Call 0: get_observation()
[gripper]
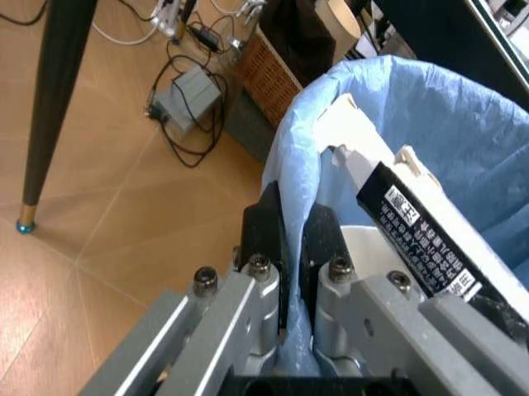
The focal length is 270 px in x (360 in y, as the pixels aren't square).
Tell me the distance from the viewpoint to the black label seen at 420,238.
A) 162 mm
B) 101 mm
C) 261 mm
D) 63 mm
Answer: B) 101 mm
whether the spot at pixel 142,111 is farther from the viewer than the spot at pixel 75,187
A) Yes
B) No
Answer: A) Yes
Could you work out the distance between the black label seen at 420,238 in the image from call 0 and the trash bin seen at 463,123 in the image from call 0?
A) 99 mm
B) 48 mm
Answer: A) 99 mm
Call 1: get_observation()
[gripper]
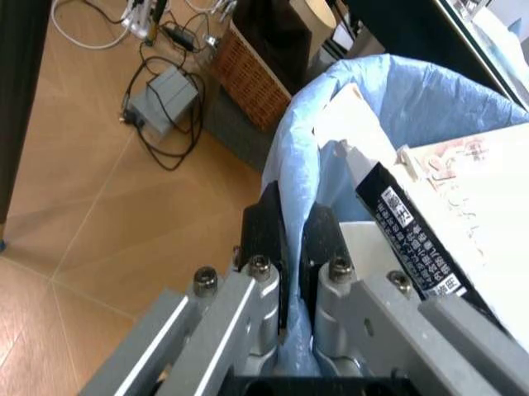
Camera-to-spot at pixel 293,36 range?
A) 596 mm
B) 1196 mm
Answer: B) 1196 mm
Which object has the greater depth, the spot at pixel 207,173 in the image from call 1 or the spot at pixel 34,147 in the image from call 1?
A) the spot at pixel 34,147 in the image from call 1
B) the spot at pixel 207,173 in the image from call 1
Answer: B) the spot at pixel 207,173 in the image from call 1
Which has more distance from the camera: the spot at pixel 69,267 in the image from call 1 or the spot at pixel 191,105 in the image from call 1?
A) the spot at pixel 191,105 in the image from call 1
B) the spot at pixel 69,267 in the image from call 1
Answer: A) the spot at pixel 191,105 in the image from call 1
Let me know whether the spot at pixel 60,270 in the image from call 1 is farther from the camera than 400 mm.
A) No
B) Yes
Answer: B) Yes
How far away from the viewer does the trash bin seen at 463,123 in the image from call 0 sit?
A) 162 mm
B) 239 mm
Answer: A) 162 mm
